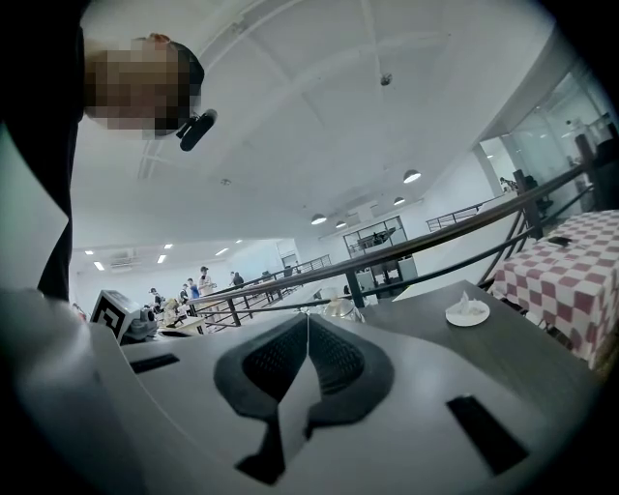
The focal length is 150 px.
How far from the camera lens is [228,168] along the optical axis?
111.48 inches

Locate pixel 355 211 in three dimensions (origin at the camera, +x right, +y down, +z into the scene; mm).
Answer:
(2056, -1514, 6470)

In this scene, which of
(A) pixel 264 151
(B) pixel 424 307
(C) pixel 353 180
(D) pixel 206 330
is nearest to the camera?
(B) pixel 424 307

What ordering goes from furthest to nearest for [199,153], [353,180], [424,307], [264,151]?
[353,180], [264,151], [199,153], [424,307]

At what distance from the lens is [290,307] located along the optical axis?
113.5 cm

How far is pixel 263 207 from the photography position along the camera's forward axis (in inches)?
171.90

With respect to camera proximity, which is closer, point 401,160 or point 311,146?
point 311,146

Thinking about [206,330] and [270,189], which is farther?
[270,189]

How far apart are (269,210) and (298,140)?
237.3 centimetres

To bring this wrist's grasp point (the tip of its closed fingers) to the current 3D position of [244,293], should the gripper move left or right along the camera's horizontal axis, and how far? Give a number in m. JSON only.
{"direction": "left", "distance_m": 0.667}

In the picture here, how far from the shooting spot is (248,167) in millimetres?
3050

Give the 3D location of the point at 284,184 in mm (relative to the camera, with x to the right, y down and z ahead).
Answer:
(-771, -1785, 4123)

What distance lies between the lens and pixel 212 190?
9.740 ft

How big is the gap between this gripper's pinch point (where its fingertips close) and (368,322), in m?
0.632

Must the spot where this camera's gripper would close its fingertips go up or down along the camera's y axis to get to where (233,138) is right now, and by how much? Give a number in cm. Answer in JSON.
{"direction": "up", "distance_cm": 205.2}

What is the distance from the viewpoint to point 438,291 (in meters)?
0.562

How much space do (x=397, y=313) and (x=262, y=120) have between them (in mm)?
3224

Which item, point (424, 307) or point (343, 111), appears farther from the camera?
point (343, 111)

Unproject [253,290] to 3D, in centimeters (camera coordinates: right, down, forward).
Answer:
(-53.4, 43.7, 128.5)

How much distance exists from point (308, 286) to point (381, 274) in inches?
177.92

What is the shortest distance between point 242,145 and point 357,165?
340.8 centimetres

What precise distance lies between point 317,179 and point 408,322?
4.626 meters

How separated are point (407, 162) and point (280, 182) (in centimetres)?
446.1

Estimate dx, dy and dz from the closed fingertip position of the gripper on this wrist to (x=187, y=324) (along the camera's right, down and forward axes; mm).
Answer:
(-1664, 1035, 1365)

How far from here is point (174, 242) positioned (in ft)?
8.108

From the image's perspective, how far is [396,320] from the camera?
1.693 feet

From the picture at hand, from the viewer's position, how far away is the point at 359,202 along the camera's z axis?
634.2 centimetres
